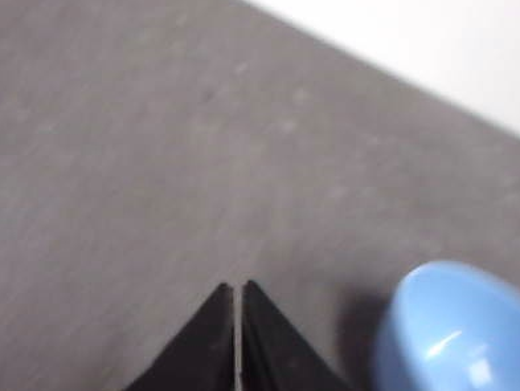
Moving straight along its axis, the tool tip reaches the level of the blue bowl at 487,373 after 17.7 cm.
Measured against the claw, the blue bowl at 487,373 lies right.
